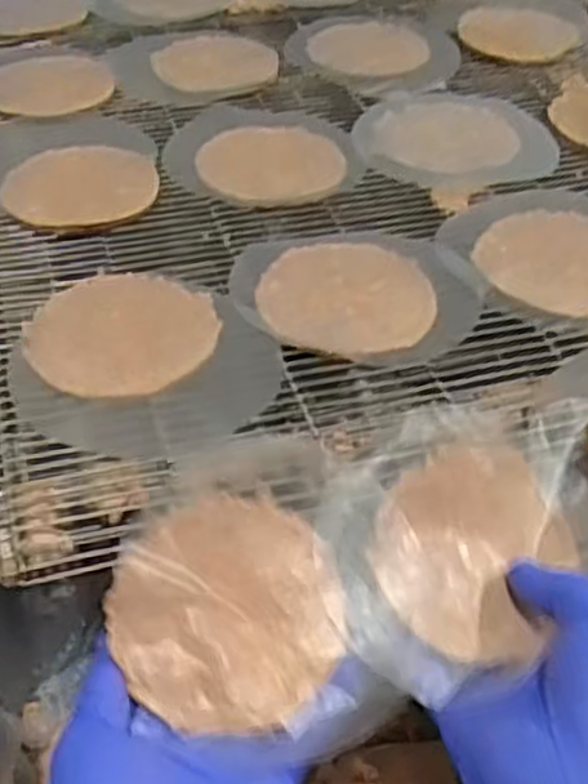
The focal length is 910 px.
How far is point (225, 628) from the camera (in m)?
0.344
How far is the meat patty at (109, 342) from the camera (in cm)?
43.1
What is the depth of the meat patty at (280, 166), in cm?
54.7
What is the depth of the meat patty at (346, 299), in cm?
45.1
